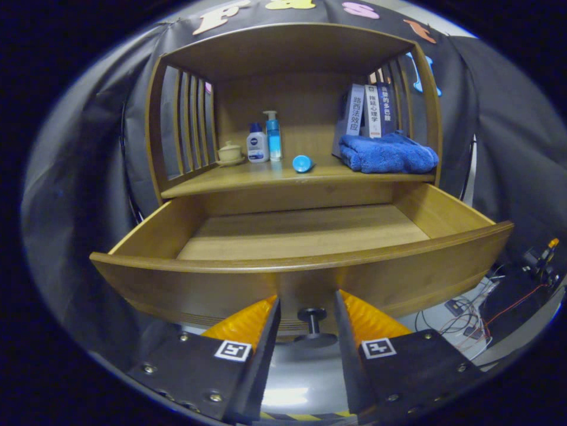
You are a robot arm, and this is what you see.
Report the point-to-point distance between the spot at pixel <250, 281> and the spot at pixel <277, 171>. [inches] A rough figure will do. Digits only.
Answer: 11
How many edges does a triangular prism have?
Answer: Nine
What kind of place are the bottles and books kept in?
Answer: They are on the shelf of a wooden cabinet with slatted sides, set in front of dark draped sheets.
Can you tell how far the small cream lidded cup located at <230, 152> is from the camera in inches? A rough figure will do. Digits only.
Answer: 21
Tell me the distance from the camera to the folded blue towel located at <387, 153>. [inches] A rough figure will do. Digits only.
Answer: 11
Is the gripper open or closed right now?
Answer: Open
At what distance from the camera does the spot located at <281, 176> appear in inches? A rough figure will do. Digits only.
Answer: 13
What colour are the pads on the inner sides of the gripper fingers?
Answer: Orange
